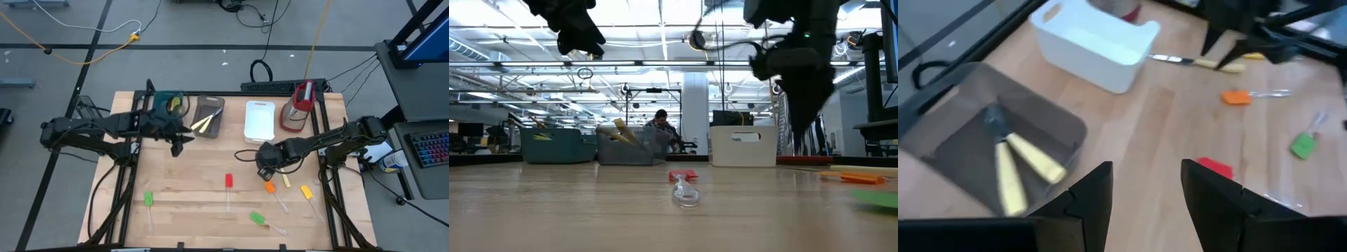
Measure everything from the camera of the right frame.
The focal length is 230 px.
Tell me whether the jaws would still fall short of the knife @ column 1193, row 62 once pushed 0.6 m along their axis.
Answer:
no
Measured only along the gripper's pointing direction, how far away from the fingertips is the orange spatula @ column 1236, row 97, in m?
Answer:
0.350 m from the fingertips.
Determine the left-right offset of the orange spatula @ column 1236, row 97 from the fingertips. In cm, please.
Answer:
I'd say 21.2 cm to the right.
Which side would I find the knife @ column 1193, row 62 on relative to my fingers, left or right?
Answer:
right
